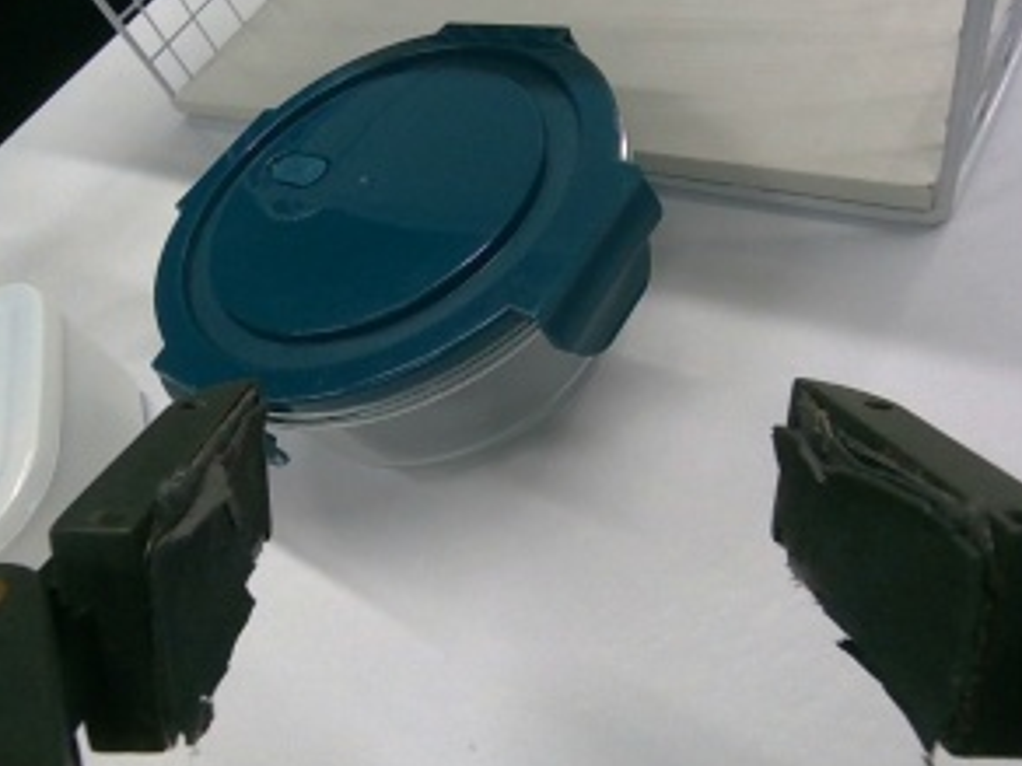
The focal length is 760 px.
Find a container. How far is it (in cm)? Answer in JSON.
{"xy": [404, 264], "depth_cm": 19.5}
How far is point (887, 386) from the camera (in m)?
0.203
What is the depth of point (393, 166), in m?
0.221
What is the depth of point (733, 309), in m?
0.235
